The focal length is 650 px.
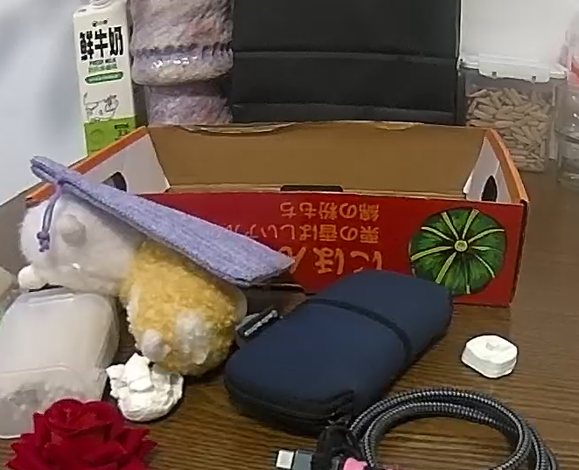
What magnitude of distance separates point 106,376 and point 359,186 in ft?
1.21

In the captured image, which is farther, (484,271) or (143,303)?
(484,271)

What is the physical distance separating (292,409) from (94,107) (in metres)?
0.68

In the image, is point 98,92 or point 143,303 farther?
point 98,92

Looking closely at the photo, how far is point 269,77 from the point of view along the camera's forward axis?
2.492 feet

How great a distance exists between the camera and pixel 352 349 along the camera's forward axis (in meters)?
0.30

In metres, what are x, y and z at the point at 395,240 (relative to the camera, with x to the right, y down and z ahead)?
(0.065, 0.003, 0.398)

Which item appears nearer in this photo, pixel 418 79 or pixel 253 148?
pixel 253 148

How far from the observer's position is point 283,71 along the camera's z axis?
2.469 feet

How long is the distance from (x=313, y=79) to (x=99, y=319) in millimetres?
486

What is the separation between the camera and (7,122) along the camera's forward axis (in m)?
1.02

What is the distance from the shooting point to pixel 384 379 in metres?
0.30

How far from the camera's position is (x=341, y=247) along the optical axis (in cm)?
40.6

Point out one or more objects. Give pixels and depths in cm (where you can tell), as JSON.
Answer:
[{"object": "coiled braided cable", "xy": [442, 466]}, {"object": "black paper bag", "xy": [345, 0], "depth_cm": 70.6}, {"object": "red cardboard box", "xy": [354, 208], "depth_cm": 39.4}, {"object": "milk carton", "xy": [103, 69], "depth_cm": 82.9}, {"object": "purple bag", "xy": [171, 227], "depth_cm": 32.9}, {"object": "navy pouch", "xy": [342, 343], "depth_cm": 30.7}]

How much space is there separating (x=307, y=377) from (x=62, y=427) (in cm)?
11.0

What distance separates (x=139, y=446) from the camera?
10.59 inches

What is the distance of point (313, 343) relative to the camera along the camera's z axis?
1.009 ft

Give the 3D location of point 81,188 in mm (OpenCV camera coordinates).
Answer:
(-108, -29, 332)
